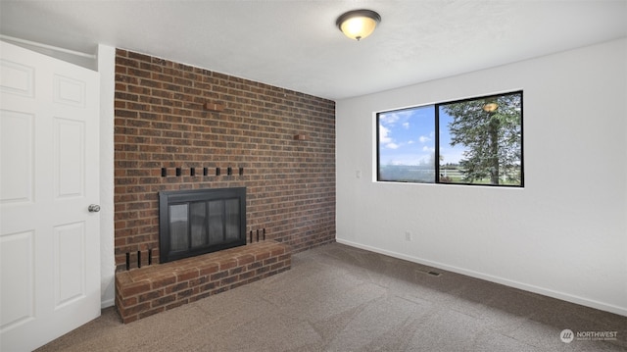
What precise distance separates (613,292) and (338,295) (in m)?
2.44

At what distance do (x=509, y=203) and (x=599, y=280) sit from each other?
3.14 ft

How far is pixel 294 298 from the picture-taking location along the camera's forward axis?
2.88m

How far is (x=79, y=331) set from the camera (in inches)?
90.6

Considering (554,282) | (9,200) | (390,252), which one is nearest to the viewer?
(9,200)

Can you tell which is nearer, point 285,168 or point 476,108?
point 476,108

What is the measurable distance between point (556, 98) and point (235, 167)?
3.51 metres

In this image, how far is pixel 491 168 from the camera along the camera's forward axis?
344 centimetres

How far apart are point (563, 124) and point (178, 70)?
12.9ft

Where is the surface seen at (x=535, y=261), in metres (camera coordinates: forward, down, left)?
(3.03, 0.88, -2.29)

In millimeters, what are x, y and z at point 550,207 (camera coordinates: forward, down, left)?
(2922, 312, -2356)

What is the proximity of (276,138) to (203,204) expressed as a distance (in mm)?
1367

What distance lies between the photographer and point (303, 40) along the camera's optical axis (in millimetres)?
2590

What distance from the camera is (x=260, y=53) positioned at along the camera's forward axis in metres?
2.89

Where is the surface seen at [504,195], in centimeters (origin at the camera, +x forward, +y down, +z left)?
(324, 22, -210)

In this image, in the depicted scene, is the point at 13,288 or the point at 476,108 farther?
the point at 476,108

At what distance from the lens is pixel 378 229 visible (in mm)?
4422

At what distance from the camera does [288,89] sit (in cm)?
423

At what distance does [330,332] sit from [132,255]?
6.64ft

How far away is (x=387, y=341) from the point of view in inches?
85.8

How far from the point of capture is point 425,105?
3.95 m

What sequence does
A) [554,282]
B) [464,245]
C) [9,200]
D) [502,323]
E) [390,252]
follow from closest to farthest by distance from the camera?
[9,200]
[502,323]
[554,282]
[464,245]
[390,252]
